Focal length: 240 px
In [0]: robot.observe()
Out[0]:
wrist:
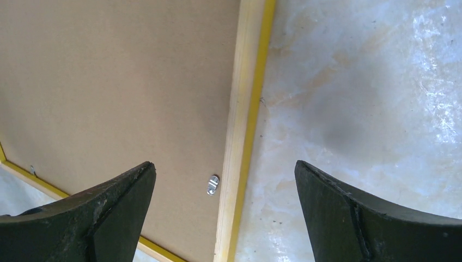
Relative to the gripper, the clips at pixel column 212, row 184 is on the left.
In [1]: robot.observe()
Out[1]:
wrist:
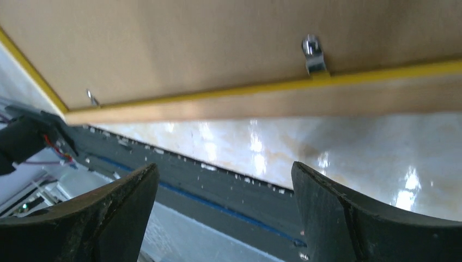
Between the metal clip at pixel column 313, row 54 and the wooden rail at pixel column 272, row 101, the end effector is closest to the wooden rail.
